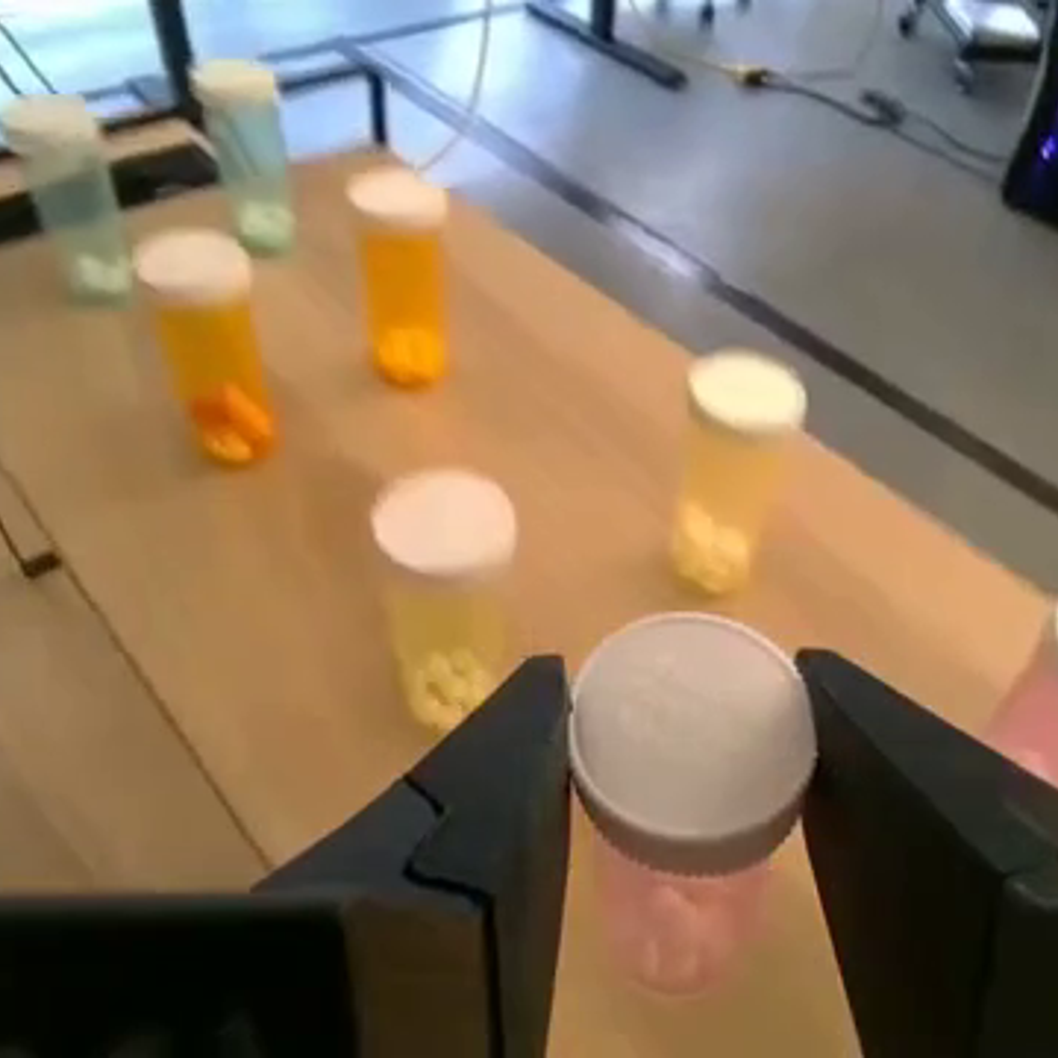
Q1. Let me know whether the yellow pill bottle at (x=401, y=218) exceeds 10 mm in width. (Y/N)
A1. Y

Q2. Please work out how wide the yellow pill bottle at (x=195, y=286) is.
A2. About 23 mm, judging by the image.

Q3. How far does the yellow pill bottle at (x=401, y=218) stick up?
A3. It stands 64 mm high.

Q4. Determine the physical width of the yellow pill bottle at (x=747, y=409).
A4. Something like 22 mm.

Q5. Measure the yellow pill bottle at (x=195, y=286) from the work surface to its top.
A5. It stands 63 mm high.

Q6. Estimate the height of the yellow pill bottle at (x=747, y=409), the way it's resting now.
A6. Its top is 66 mm up.

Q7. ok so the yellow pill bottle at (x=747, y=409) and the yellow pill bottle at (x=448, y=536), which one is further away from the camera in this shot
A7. The yellow pill bottle at (x=747, y=409) is further.

